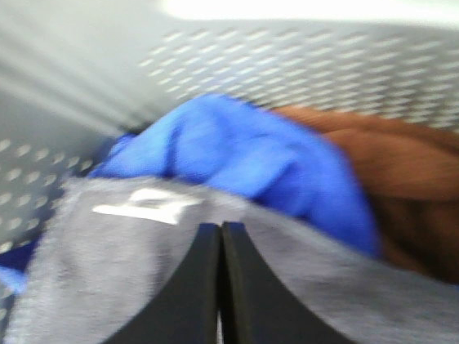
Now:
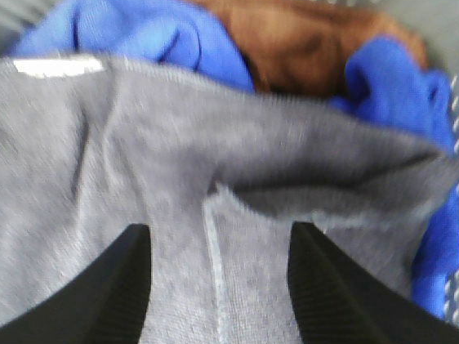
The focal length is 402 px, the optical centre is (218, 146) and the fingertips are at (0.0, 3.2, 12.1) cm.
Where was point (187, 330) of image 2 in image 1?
out of view
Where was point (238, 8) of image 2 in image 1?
[363, 137]
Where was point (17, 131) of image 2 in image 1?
[88, 267]
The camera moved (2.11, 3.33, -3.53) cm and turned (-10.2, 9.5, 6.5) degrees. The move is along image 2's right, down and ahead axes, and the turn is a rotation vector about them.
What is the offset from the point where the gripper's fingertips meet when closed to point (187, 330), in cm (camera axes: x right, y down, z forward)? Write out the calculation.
Match in image 1: out of view, so can't triangulate
Estimated depth ≈ 18.9 cm
Right of the camera = (x − centre x) × depth / focal length = (187 − 218) × 18.9 / 402 = -1.5 cm
Down from the camera = (y − centre y) × depth / focal length = (330 − 146) × 18.9 / 402 = 8.7 cm
Offset = (right, down, depth) − fingertips = (-1.5, 8.7, 18.9) − (0.0, 3.2, 12.1) = (-1.5, 5.5, 6.8) cm
Between the fingers? no
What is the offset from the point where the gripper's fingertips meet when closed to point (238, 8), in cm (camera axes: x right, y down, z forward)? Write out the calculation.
Match in image 1: (363, 137)
Lens distortion: small
With the camera's turn undone = (363, 137) rotated by (10.2, -9.5, -6.5) degrees = (288, 54)
Parallax in x = 288 − 238 = 50 px
Pixels from centre = 288 − 218 = 70 px
Depth = (focal length × move right − pixels from centre × move ahead) / parallax = (402 × 2.11 − 70 × (-3.53)) / 50 = (848.22 − (-247.1)) / 50 = 1095.32 / 50 = 21.9 cm
Right of the camera = (x − centre x) × depth / focal length = (238 − 218) × 21.9 / 402 = 1.1 cm
Down from the camera = (y − centre y) × depth / focal length = (8 − 146) × 21.9 / 402 = -7.5 cm
Offset = (right, down, depth) − fingertips = (1.1, -7.5, 21.9) − (0.0, 3.2, 12.1) = (1.1, -10.7, 9.8) cm
Between the fingers? no
